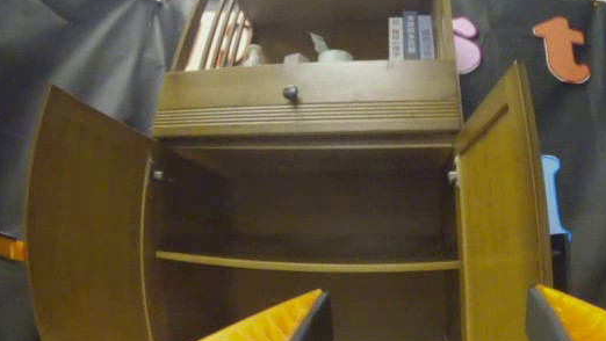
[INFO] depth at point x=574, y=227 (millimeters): 824
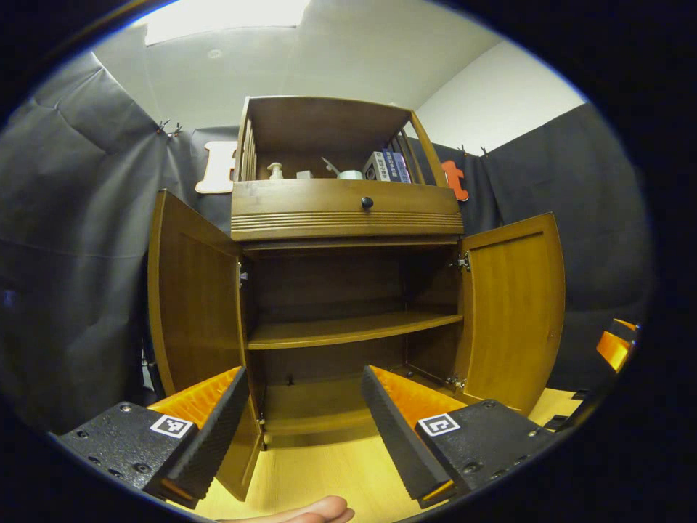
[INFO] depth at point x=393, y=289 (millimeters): 757
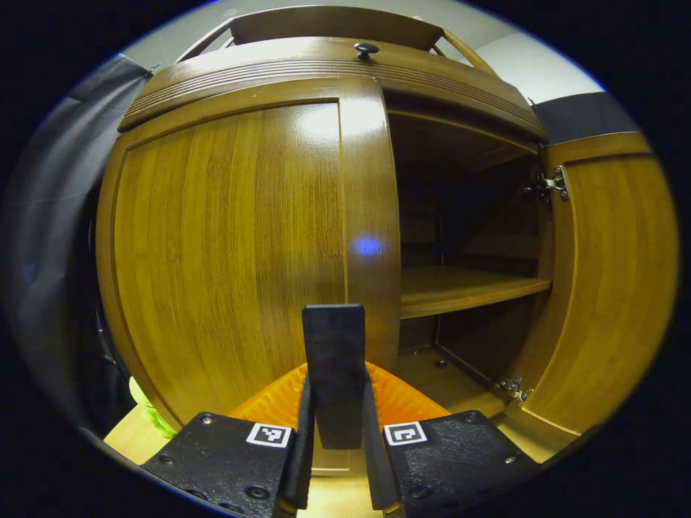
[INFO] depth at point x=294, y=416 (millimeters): 76
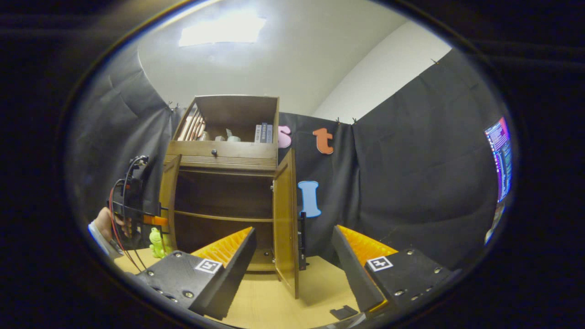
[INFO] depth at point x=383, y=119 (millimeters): 1018
